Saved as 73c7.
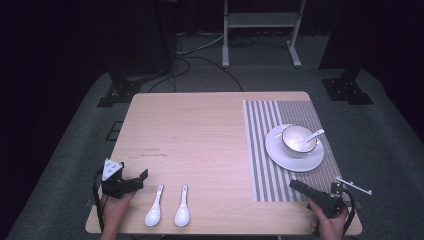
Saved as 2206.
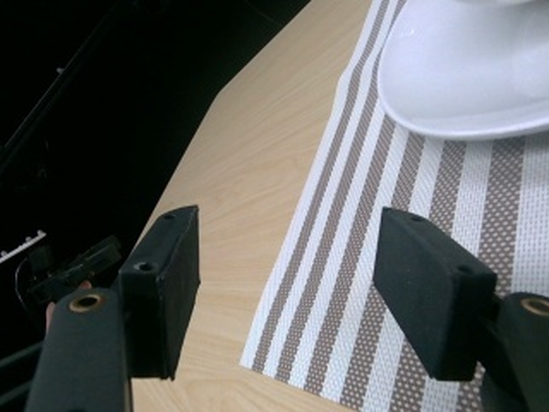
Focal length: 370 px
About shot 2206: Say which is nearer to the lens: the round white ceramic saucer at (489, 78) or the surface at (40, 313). The round white ceramic saucer at (489, 78).
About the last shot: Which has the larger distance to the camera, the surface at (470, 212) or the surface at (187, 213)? The surface at (470, 212).
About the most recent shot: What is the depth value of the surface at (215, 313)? About 27.0 cm.
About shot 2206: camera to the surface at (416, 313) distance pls About 8.3 cm.
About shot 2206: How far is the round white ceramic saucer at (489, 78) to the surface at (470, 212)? About 6.4 cm.
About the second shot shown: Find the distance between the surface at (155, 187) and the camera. About 133.8 cm.
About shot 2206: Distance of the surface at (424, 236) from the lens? About 8.4 cm.
